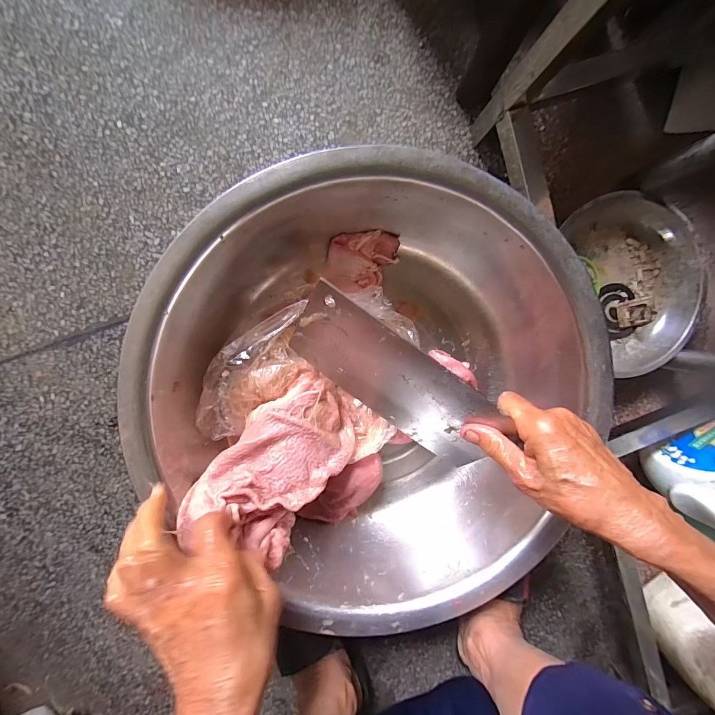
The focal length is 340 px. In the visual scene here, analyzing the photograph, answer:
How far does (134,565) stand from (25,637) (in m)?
0.382

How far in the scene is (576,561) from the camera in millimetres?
496

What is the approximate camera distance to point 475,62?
0.356 metres

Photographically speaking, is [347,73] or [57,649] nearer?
[347,73]

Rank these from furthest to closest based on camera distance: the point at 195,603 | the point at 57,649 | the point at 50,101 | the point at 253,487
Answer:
1. the point at 57,649
2. the point at 50,101
3. the point at 253,487
4. the point at 195,603

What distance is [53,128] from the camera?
0.362 metres

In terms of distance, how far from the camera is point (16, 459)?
396 mm

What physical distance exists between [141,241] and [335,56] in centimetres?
29.8

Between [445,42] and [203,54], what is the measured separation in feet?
0.882

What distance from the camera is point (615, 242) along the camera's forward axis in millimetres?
442

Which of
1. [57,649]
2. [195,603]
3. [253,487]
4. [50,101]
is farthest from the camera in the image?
[57,649]

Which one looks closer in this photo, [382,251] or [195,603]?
[195,603]

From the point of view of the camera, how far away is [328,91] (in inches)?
15.00

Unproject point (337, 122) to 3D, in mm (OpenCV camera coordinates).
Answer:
(-22, -266, 386)

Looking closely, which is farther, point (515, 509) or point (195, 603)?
point (515, 509)

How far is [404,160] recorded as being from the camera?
0.279 metres

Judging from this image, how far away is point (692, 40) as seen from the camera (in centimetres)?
37.5

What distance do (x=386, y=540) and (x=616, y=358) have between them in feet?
1.250

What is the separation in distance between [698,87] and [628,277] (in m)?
0.231

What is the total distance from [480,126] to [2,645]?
84.7 centimetres

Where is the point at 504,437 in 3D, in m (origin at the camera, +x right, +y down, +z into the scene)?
(0.123, 0.067, 0.285)

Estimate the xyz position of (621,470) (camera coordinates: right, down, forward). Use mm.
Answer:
(192, 82, 248)

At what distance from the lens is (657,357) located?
432 millimetres
